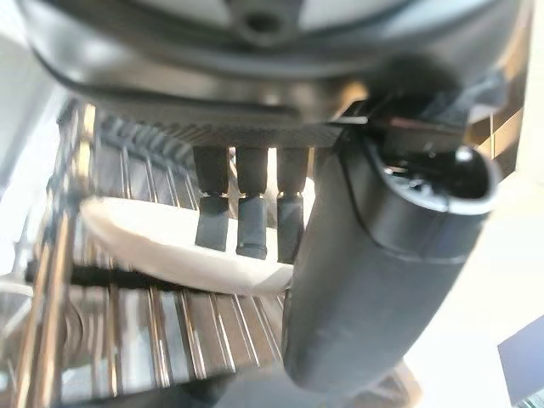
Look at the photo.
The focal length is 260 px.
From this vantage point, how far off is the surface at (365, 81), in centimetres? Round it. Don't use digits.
Five centimetres.
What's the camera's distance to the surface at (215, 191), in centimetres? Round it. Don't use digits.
Fourteen centimetres.
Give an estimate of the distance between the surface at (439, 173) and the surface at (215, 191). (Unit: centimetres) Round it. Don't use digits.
Eleven centimetres.
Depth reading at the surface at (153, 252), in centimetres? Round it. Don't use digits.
Twelve centimetres.
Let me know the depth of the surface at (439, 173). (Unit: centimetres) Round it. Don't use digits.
Five centimetres.
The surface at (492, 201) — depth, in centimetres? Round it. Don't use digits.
Five centimetres.
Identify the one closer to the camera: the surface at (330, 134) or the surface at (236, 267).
The surface at (330, 134).
